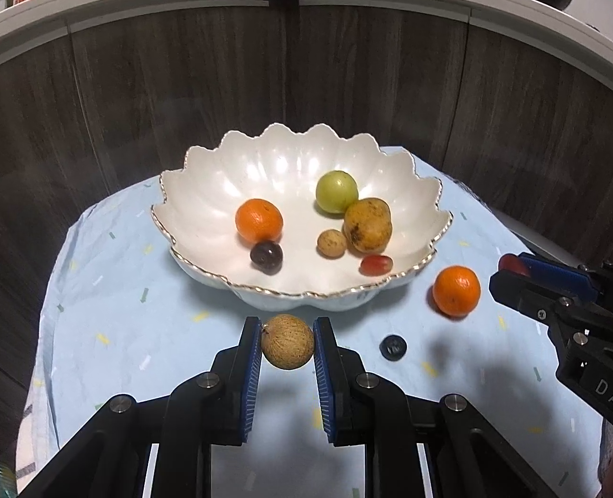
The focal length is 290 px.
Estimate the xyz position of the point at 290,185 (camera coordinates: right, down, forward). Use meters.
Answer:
(-0.020, -0.081, 0.363)

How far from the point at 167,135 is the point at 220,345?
1.295 ft

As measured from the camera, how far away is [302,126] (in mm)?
641

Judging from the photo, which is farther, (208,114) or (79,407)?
(208,114)

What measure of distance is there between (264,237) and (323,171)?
151 mm

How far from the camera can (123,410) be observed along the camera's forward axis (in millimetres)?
58

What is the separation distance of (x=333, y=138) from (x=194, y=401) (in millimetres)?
360

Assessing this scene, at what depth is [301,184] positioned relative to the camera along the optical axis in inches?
14.37

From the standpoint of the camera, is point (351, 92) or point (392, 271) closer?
point (392, 271)

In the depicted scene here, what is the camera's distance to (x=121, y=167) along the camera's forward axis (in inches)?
15.49

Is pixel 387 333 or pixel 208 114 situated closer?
pixel 387 333

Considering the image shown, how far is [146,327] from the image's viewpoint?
213 millimetres

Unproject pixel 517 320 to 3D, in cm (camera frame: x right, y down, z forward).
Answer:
(21.1, 7.0, 22.8)

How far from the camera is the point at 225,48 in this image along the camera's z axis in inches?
16.96

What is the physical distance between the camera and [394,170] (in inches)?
12.99

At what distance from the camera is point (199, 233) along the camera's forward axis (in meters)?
0.275

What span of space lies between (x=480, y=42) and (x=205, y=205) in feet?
1.563

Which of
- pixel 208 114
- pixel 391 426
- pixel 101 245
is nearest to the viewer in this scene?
pixel 391 426

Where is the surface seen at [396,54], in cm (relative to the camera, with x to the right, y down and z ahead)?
(16.5, -34.0, 41.2)

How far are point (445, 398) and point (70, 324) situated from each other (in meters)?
0.287

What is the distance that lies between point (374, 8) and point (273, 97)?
30.7 centimetres

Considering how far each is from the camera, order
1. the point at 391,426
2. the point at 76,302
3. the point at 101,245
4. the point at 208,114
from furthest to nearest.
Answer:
1. the point at 208,114
2. the point at 101,245
3. the point at 76,302
4. the point at 391,426

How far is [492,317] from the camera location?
9.20 inches
